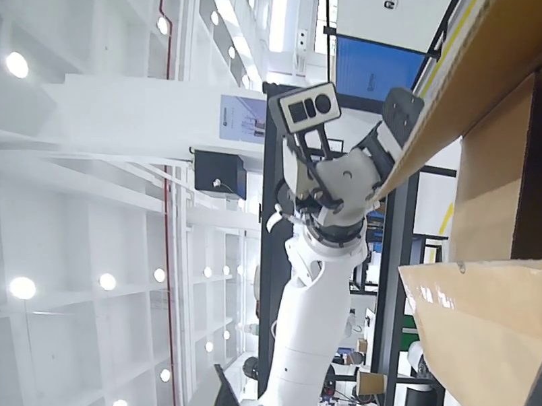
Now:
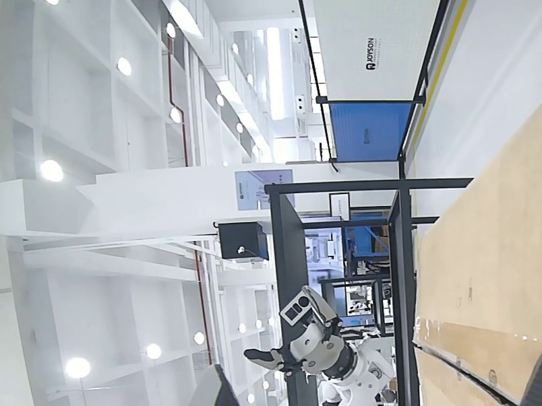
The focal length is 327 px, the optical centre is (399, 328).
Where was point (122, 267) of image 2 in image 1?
[81, 184]
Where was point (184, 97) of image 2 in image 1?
[175, 8]
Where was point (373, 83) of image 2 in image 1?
[388, 24]
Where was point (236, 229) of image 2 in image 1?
[214, 159]
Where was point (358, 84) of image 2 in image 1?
[372, 22]
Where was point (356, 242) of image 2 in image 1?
hidden
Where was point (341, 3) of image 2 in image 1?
out of view
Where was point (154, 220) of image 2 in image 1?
[124, 136]
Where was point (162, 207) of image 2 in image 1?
[134, 124]
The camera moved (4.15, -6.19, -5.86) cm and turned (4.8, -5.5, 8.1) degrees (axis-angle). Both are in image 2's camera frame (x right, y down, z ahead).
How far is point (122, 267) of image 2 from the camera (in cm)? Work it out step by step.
In image 1: (81, 184)
Lens distortion: too large to triangulate
Depth by eye ~ 340.3 cm
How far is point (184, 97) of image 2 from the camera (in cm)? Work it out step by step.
In image 1: (175, 8)
Lens distortion: too large to triangulate
Depth by eye ~ 400.7 cm
